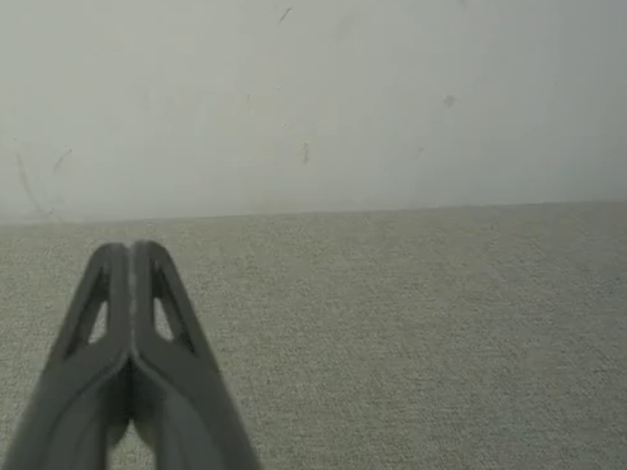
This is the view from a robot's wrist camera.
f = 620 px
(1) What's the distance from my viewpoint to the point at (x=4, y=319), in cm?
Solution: 32.2 centimeters.
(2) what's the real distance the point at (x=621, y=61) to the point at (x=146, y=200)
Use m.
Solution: 0.468 meters.
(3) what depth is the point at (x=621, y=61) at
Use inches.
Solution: 25.7 inches.
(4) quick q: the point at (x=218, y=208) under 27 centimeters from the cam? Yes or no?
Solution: No.
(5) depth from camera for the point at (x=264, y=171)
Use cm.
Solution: 61.4 centimeters.
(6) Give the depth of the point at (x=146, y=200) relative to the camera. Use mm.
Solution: 596 millimeters.
